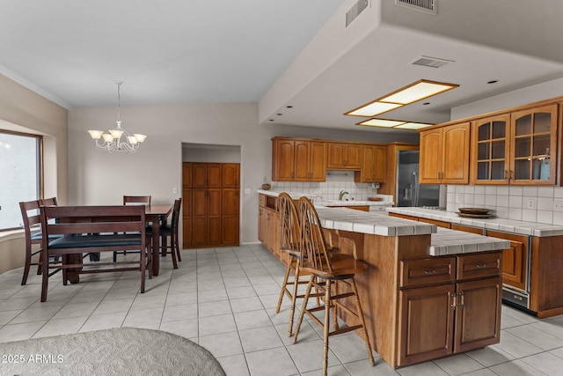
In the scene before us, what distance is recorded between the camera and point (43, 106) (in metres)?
4.11

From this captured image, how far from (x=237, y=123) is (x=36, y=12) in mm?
3354

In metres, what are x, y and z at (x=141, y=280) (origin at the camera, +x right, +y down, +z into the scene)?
(-1.62, 1.06, 3.30)

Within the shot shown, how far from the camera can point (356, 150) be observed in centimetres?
573

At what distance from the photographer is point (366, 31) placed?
2.02 metres

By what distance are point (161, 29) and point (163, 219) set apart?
8.02 feet

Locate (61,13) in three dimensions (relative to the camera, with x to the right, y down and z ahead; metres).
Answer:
(-1.75, -1.38, 2.27)

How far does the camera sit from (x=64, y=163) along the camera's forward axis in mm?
4699

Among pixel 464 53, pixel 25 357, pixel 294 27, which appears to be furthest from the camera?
pixel 294 27

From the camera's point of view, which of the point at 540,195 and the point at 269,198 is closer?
the point at 540,195

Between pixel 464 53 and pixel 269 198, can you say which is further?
pixel 269 198

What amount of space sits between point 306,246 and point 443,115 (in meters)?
3.78

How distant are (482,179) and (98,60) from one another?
4.57 m

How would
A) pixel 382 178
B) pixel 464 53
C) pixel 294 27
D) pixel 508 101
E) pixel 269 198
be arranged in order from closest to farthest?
pixel 464 53
pixel 294 27
pixel 508 101
pixel 269 198
pixel 382 178

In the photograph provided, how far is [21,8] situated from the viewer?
2180 mm

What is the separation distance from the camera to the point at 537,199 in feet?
10.0

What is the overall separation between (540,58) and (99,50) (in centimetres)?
404

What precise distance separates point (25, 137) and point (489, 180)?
20.5ft

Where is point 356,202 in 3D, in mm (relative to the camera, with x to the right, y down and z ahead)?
(1363, 255, 5184)

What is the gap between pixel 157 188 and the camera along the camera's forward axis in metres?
5.07

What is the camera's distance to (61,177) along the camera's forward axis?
4.61m

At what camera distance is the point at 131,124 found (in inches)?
196
